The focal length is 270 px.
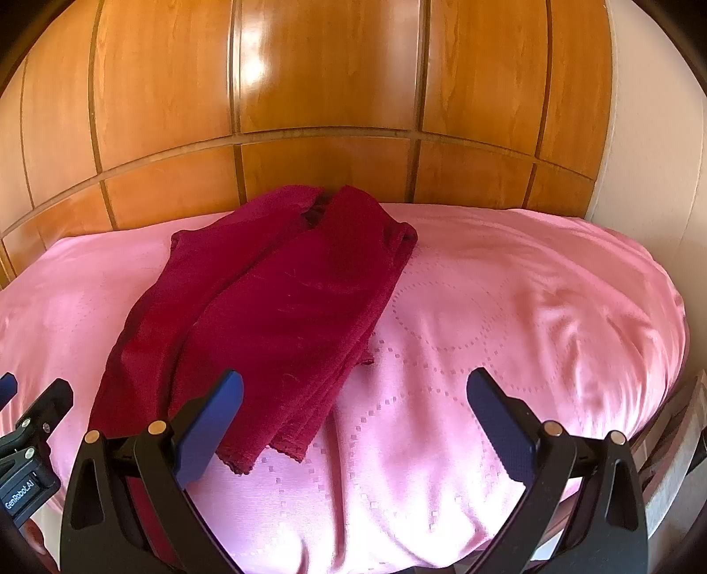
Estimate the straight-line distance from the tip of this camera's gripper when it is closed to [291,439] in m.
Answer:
0.06

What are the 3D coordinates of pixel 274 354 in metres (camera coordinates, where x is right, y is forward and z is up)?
(-0.046, 0.150, -0.035)

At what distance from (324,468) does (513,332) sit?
0.702ft

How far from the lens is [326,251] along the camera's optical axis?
0.26 metres

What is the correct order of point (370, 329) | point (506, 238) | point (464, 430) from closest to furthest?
point (464, 430), point (370, 329), point (506, 238)

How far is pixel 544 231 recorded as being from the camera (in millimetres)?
477

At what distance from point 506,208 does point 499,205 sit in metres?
0.03

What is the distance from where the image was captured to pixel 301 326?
17.3 cm

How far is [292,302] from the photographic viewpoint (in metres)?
0.19

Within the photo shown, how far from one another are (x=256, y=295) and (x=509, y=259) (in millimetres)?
350

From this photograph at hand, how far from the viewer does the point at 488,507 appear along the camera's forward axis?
0.391 feet

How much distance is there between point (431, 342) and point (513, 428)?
0.16 metres

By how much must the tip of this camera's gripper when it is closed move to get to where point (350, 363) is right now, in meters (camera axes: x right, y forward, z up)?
(-0.003, 0.047, -0.009)

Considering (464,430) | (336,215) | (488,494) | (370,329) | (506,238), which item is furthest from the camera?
(506,238)

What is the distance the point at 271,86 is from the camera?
14.77 inches

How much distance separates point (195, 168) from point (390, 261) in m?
0.49

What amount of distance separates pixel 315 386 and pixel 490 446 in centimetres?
13.1

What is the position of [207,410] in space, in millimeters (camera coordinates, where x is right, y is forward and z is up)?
(-48, 74, -38)

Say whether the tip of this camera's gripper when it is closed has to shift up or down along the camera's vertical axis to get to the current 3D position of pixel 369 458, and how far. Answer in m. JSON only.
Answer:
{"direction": "down", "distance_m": 0.065}

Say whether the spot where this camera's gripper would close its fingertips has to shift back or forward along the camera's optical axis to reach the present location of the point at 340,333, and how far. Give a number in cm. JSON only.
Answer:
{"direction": "forward", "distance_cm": 4.7}

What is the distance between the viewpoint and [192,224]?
1.521ft

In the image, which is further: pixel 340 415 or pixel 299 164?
pixel 299 164

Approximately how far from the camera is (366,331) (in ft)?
0.65

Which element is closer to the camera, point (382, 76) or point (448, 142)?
point (382, 76)

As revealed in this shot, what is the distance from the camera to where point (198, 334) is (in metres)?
0.15

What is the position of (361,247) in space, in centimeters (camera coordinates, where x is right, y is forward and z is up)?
(0.8, 27.0, 4.7)

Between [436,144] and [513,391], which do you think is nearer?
[513,391]
